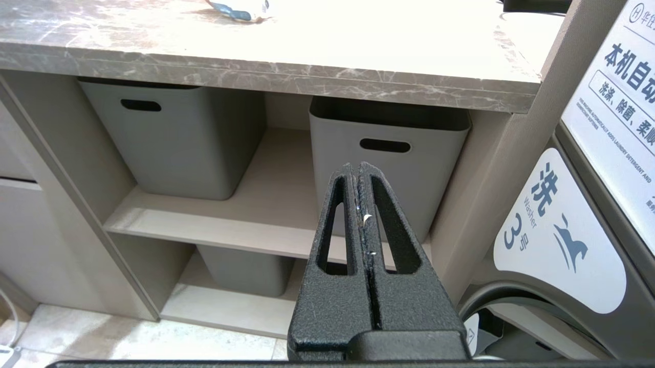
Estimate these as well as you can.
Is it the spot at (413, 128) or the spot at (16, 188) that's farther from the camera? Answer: spot at (16, 188)
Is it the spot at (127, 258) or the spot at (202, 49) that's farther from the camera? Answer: spot at (127, 258)
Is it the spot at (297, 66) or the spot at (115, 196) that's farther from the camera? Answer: spot at (115, 196)
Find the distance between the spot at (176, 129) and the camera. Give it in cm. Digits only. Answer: 63.9
